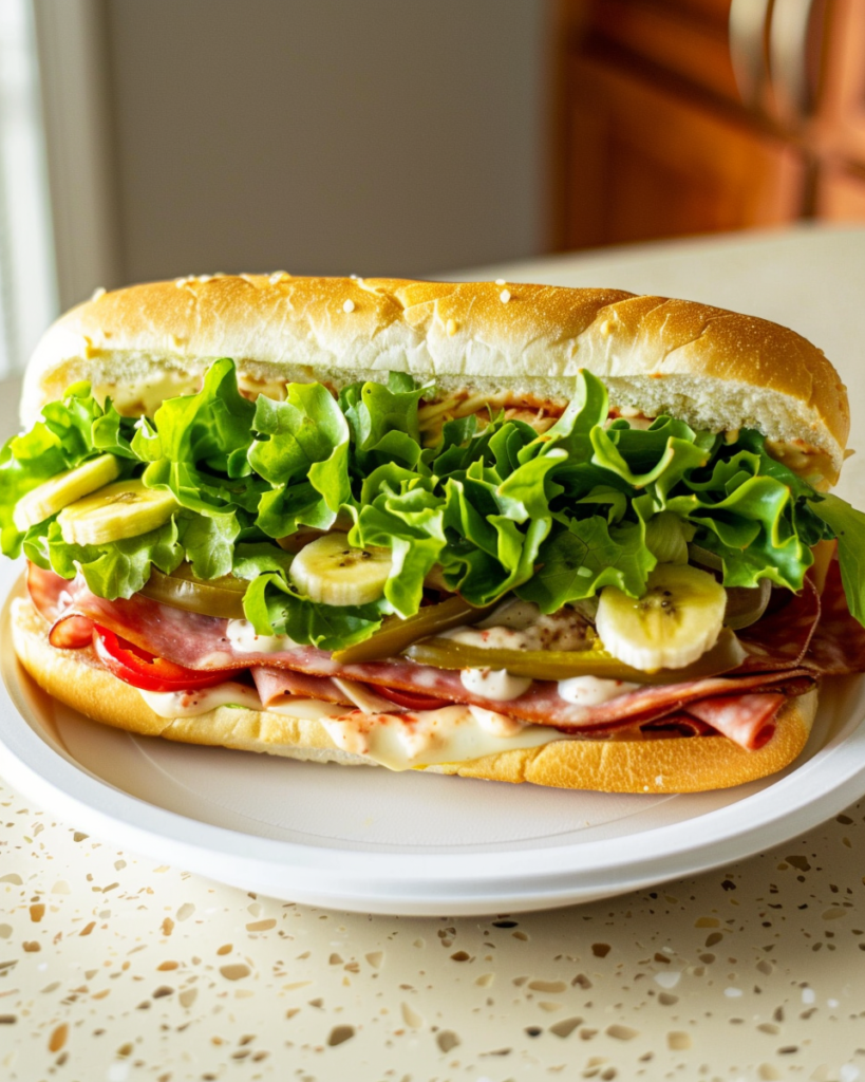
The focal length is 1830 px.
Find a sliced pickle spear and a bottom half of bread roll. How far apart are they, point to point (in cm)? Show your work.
Sliced pickle spear: at (574, 660), depth ≈ 43.3 cm
Bottom half of bread roll: at (499, 766), depth ≈ 43.9 cm
Gap in the image plane ≈ 3.1 cm
Depth gap = 43.9 - 43.3 = 0.6 cm
Straight-line distance = sqrt(gap in the image plane^2 + depth gap^2) = sqrt(3.1^2 + 0.6^2) = 3.2 cm
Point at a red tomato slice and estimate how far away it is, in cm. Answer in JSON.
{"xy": [149, 667], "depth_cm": 45.5}
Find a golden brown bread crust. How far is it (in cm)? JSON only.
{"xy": [456, 346], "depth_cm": 45.7}
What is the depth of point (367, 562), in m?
0.44
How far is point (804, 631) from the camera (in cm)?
44.5
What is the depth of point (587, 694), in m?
0.43
